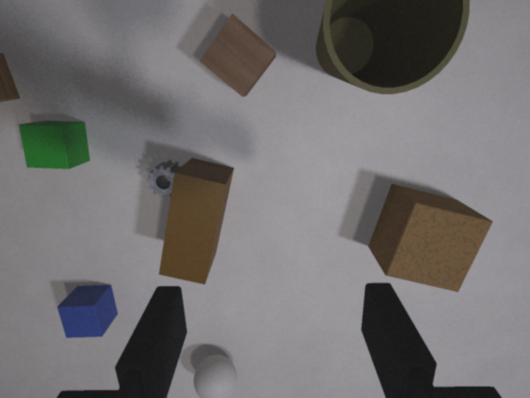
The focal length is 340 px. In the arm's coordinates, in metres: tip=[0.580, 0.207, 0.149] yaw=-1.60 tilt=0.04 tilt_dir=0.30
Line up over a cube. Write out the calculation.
Cube: at (238, 56)
Where the gripper would land: (273, 180)
Gap right in the image ≈ -0.021 m
Gap up in the image ≈ 0.096 m
Image right, in the arm's axes = (cos(yaw), sin(yaw)) = (cos(-1.60), sin(-1.60)) = (-0.029, -1.000)
Image up, in the arm's axes = (-sin(yaw), cos(yaw)) = (1.000, -0.029)
Move = gap right · image right + gap up · image up = -0.021 · (-0.029, -1.000) + 0.096 · (1.000, -0.029) = (0.097, 0.018) m
New position = tip + move = (0.580, 0.207) + (0.097, 0.018) = (0.677, 0.225) m
Distance to move = √(0.097² + 0.018²) = 0.099 m
Already lined up (within 0.02 m)? 0.099 ≥ 0.02, so no
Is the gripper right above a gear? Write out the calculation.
Gear: at (161, 180)
Where the gripper would land: (273, 180)
Gap right in the image ≈ -0.094 m
Gap up in the image ≈ 0.004 m
Image right, in the arm's axes = (cos(yaw), sin(yaw)) = (cos(-1.60), sin(-1.60)) = (-0.029, -1.000)
Image up, in the arm's axes = (-sin(yaw), cos(yaw)) = (1.000, -0.029)
Move = gap right · image right + gap up · image up = -0.094 · (-0.029, -1.000) + 0.004 · (1.000, -0.029) = (0.007, 0.094) m
New position = tip + move = (0.580, 0.207) + (0.007, 0.094) = (0.587, 0.301) m
Distance to move = √(0.007² + 0.094²) = 0.094 m
Lined up (within 0.02 m)? 0.094 ≥ 0.02, so no
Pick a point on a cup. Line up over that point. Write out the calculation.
Cup: at (389, 41)
Where the gripper would land: (273, 180)
Gap right in the image ≈ 0.080 m
Gap up in the image ≈ 0.103 m
Image right, in the arm's axes = (cos(yaw), sin(yaw)) = (cos(-1.60), sin(-1.60)) = (-0.029, -1.000)
Image up, in the arm's axes = (-sin(yaw), cos(yaw)) = (1.000, -0.029)
Move = gap right · image right + gap up · image up = 0.080 · (-0.029, -1.000) + 0.103 · (1.000, -0.029) = (0.101, -0.083) m
New position = tip + move = (0.580, 0.207) + (0.101, -0.083) = (0.681, 0.124) m
Distance to move = √(0.101² + (-0.083)²) = 0.131 m
Already lined up (within 0.02 m)? 0.131 ≥ 0.02, so no
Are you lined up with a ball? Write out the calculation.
Ball: at (215, 377)
Where the gripper would land: (273, 180)
Gap right in the image ≈ -0.058 m
Gap up in the image ≈ -0.182 m
Image right, in the arm's axes = (cos(yaw), sin(yaw)) = (cos(-1.60), sin(-1.60)) = (-0.029, -1.000)
Image up, in the arm's axes = (-sin(yaw), cos(yaw)) = (1.000, -0.029)
Move = gap right · image right + gap up · image up = -0.058 · (-0.029, -1.000) + (-0.182) · (1.000, -0.029) = (-0.180, 0.063) m
New position = tip + move = (0.580, 0.207) + (-0.180, 0.063) = (0.400, 0.270) m
Distance to move = √((-0.180)² + 0.063²) = 0.191 m
Lined up (within 0.02 m)? 0.191 ≥ 0.02, so no
